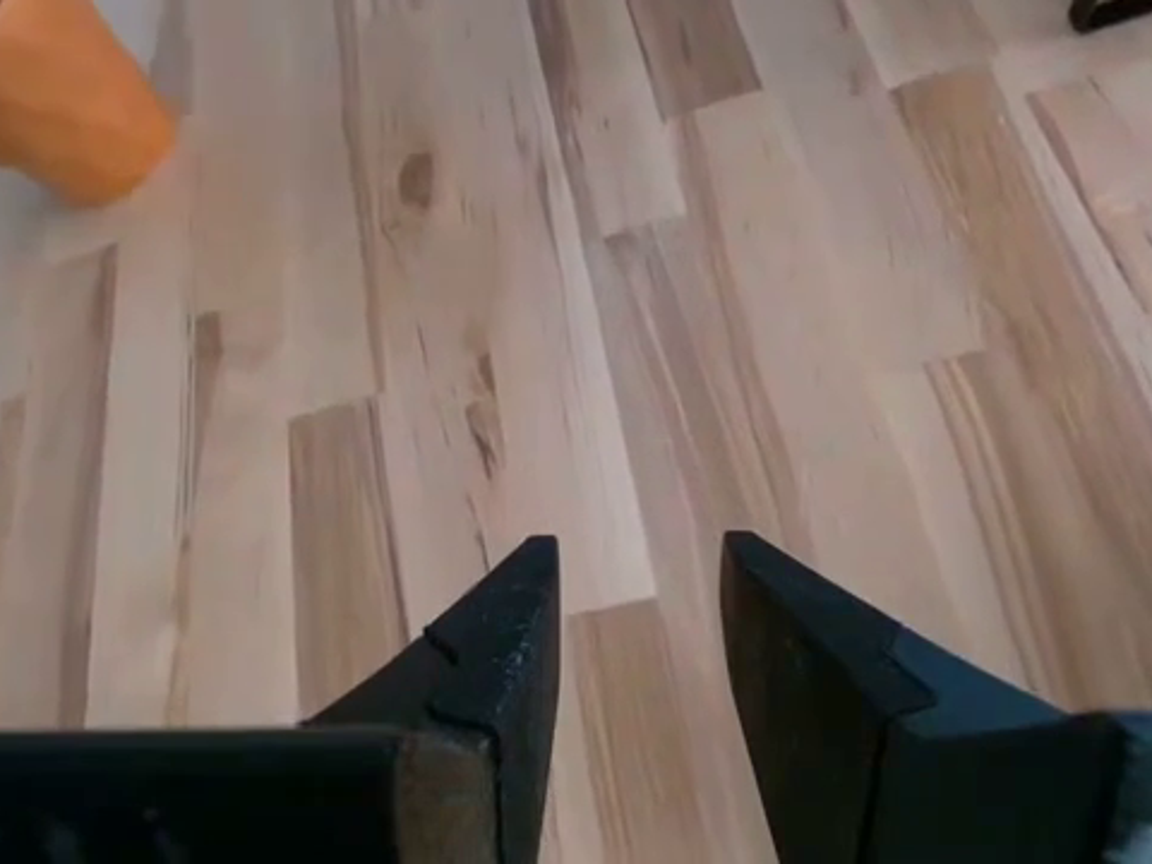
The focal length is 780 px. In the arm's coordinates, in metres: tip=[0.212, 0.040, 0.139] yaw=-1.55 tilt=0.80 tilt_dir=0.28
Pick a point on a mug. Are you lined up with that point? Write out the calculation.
Mug: at (18, 68)
Where the gripper would land if lowered straight down: (726, 679)
Offset right in the image ≈ -0.260 m
Offset up in the image ≈ 0.233 m
Image right, in the arm's axes = (cos(yaw), sin(yaw)) = (cos(-1.55), sin(-1.55)) = (0.021, -1.000)
Image up, in the arm's axes = (-sin(yaw), cos(yaw)) = (1.000, 0.021)
Move = offset right × image right + offset up × image up = -0.260 × (0.021, -1.000) + 0.233 × (1.000, 0.021) = (0.228, 0.265) m
Target = tip + move = (0.212, 0.040) + (0.228, 0.265) = (0.440, 0.305) m
Distance to move = √(0.228² + 0.265²) = 0.350 m
Lined up (within 0.02 m)? 0.350 ≥ 0.02, so no
